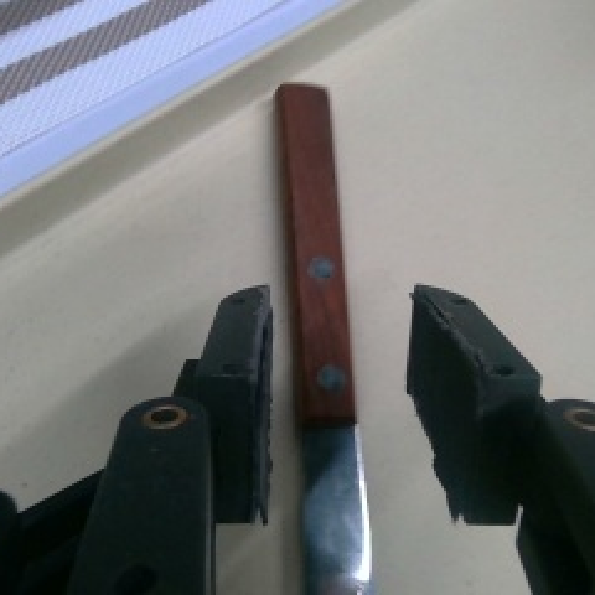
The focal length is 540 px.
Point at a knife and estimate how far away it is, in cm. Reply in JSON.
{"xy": [335, 534], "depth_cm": 11.6}
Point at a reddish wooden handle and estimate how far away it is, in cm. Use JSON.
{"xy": [318, 276], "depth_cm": 13.7}
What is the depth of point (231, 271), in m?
0.142
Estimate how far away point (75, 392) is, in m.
0.123
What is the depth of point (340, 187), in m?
0.159
